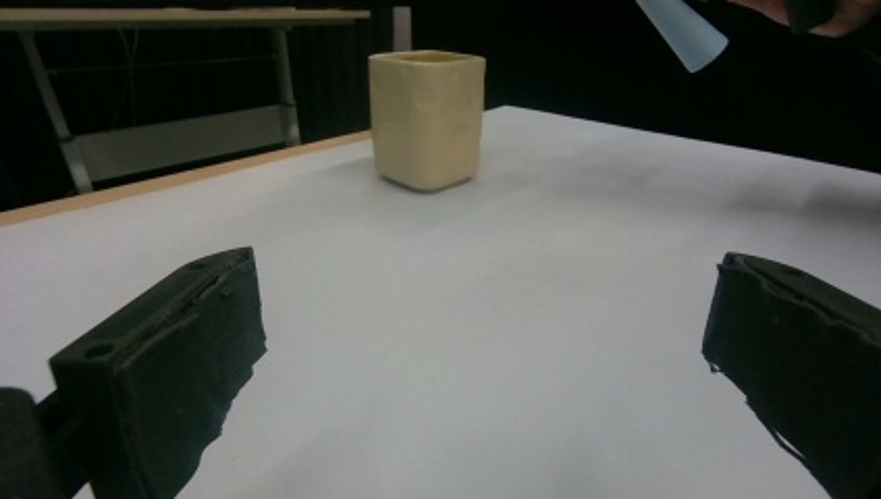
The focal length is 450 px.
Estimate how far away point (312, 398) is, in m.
0.196
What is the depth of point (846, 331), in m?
0.065
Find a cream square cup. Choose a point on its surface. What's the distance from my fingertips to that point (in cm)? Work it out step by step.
Where the fingertips would meet: pixel (481, 275), depth ≈ 11.2 cm
Cream square cup: pixel (426, 82), depth ≈ 35.9 cm
Ahead = object depth − fingertip depth = 35.9 − 11.2 = 24.7 cm
Right of the fingertips ≈ -2.0 cm
Down from the fingertips ≈ -14.0 cm
Distance = √(ahead² + right² + down²) = √(24.7² + (-2.0)² + (-14.0)²) = 28.5 cm
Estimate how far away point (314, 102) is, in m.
2.088
